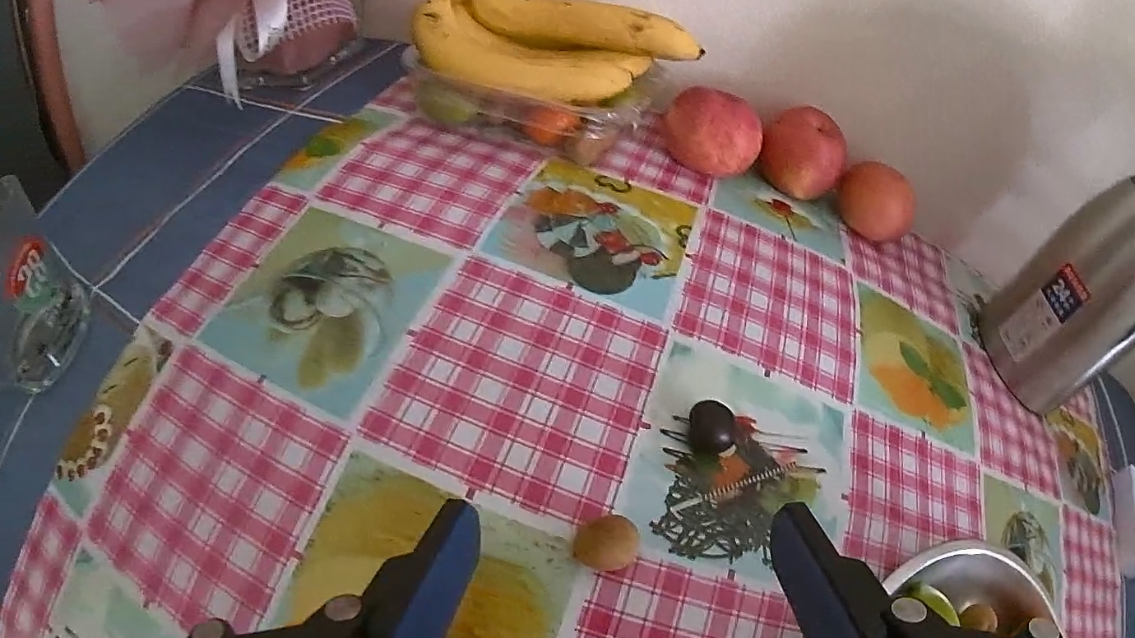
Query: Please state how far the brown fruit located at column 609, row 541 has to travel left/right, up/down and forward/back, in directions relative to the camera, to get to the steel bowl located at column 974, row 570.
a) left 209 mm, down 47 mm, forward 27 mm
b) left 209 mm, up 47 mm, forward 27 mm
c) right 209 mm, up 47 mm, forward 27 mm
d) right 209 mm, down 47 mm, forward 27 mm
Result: d)
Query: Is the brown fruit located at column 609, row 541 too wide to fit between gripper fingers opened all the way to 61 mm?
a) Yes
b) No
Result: b)
